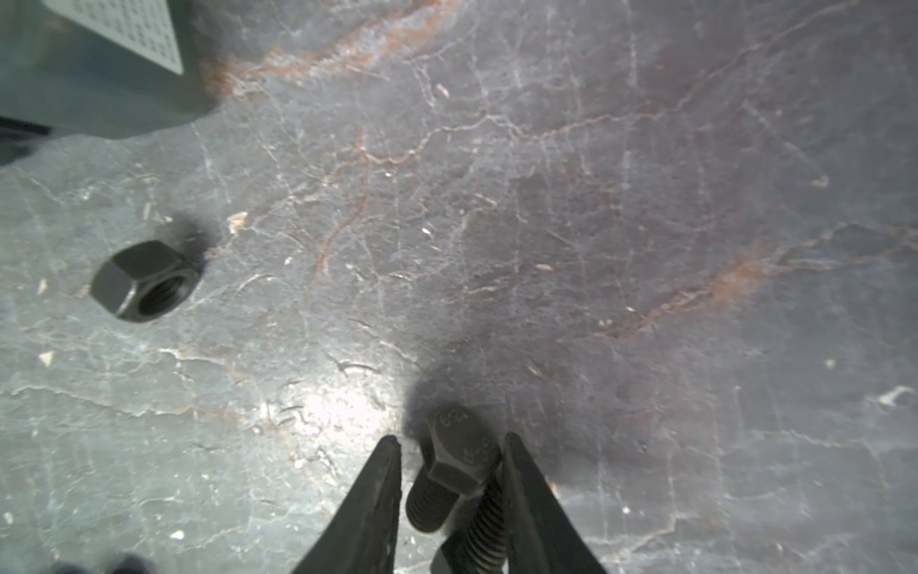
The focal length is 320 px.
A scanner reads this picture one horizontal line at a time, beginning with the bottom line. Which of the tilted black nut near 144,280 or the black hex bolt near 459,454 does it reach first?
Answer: The black hex bolt
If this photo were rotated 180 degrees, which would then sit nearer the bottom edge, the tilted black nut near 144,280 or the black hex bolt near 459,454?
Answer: The tilted black nut
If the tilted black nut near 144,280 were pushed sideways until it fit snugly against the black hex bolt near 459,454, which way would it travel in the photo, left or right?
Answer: Right
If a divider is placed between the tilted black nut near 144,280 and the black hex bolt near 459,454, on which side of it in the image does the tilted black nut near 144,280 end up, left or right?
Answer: Left
